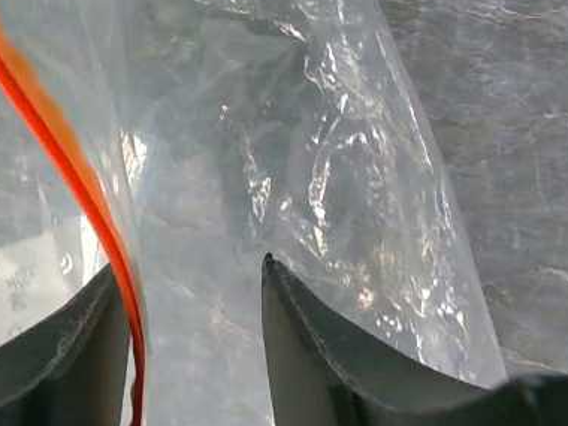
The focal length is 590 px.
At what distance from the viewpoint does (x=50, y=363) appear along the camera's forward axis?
0.081 metres

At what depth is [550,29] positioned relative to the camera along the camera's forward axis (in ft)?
0.870

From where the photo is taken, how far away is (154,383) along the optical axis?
0.289m

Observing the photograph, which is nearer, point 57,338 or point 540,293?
point 57,338

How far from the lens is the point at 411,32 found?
269mm

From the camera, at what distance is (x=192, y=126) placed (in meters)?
0.280

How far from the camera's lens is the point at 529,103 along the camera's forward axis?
0.268 metres

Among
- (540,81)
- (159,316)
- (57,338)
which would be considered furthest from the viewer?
(159,316)

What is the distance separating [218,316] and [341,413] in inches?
8.78

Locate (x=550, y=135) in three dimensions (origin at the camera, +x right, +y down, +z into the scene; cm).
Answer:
(11.4, -3.4, 26.8)

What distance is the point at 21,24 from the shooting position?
0.913ft

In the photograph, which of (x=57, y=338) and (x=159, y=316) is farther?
(x=159, y=316)

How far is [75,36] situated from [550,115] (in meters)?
0.222

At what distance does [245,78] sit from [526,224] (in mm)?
141

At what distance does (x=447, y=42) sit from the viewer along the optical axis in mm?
269

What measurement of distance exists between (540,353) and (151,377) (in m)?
0.179

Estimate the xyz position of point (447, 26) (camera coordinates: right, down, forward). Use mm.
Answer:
(72, -83, 268)
